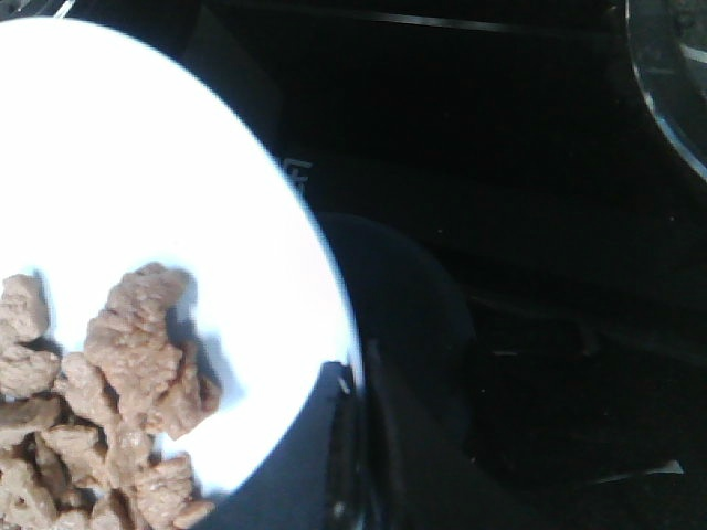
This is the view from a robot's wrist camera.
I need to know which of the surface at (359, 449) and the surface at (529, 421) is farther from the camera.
surface at (529, 421)
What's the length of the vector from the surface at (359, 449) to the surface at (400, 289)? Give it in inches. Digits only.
4
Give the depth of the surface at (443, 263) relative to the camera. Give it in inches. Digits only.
8
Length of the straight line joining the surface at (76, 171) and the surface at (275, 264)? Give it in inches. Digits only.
3
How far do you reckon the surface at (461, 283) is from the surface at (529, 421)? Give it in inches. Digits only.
2
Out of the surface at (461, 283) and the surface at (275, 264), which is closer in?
surface at (275, 264)
